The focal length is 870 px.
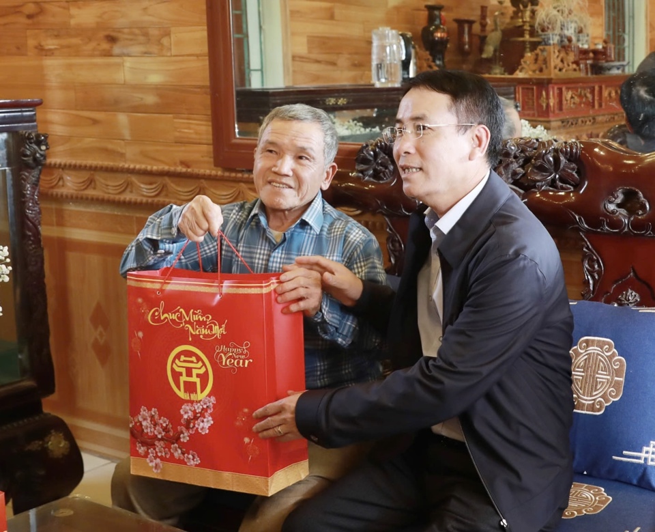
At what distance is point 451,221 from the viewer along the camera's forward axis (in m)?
1.80

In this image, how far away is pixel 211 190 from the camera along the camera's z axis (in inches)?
116

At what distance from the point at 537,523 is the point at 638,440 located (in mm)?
356

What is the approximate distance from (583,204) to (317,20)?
4.07 ft

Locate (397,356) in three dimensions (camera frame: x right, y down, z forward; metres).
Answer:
(0.16, 0.20, 1.97)

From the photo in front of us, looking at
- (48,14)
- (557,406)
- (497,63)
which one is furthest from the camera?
(48,14)

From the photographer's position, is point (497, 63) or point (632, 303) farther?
point (497, 63)

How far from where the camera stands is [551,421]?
5.66ft

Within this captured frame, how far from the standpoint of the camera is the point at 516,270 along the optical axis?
1.64 metres

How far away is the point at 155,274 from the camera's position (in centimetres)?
189

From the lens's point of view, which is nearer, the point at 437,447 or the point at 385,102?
the point at 437,447

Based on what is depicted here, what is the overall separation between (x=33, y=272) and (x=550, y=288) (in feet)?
5.80

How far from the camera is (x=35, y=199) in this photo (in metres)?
2.76

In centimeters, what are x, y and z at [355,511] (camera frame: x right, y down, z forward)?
(6, 52, 186)

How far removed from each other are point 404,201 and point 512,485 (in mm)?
919

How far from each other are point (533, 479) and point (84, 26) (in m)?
2.35

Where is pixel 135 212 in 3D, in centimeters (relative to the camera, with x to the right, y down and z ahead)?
(-70, -20, 318)

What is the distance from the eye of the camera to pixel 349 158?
8.41ft

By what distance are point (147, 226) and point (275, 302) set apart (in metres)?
0.49

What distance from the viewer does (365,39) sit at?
9.30ft

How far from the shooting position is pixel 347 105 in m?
2.72

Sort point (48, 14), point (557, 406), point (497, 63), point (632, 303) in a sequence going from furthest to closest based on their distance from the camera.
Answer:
1. point (48, 14)
2. point (497, 63)
3. point (632, 303)
4. point (557, 406)
